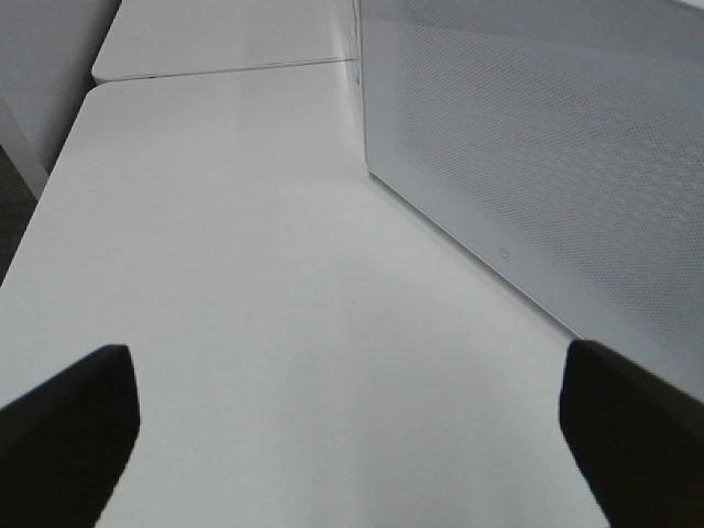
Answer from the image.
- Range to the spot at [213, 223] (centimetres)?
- I'd say 51.4 cm.
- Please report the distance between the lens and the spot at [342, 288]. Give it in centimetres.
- Its depth is about 45.0 cm.
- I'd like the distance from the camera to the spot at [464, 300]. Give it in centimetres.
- About 43.2 cm from the camera.
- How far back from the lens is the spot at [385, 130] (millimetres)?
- Depth: 475 mm.
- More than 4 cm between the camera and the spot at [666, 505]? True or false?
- True.
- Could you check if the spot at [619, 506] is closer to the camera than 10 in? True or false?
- True.
